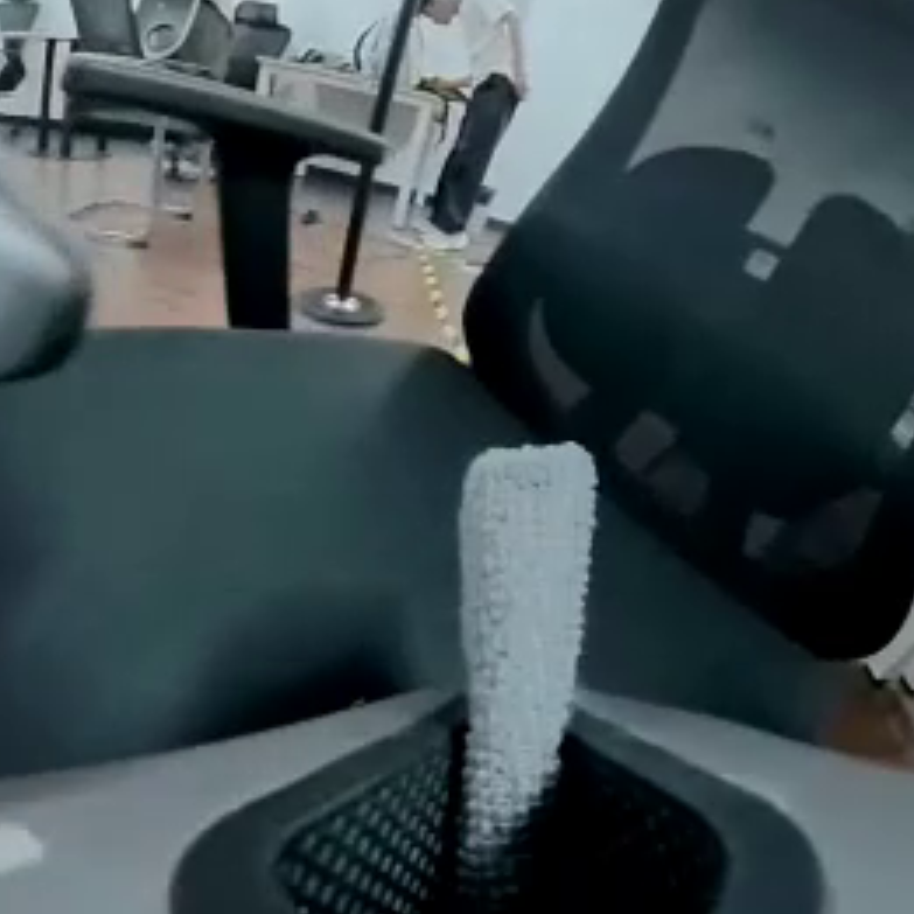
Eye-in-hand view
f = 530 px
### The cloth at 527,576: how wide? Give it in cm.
2.0

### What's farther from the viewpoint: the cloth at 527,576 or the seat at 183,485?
seat

